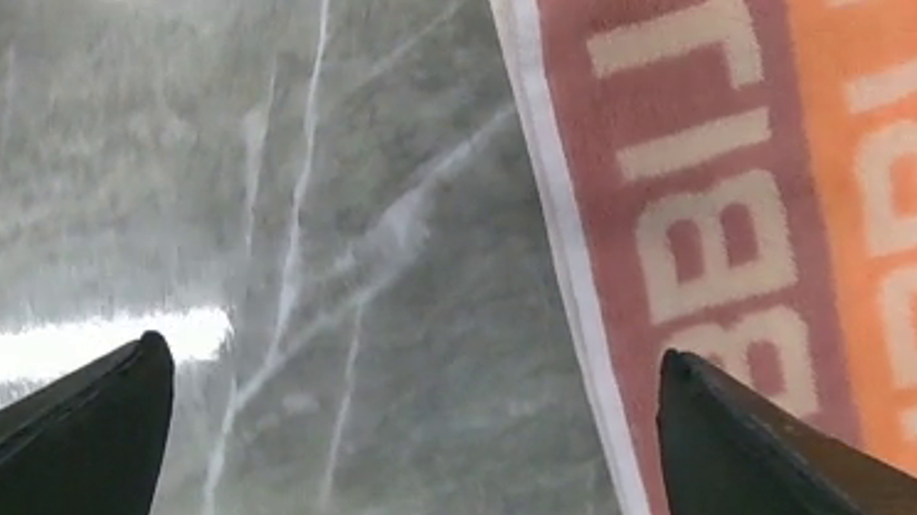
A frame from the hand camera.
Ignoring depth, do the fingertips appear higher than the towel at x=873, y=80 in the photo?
No.

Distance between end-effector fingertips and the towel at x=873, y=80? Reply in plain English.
Roughly 16.1 cm.

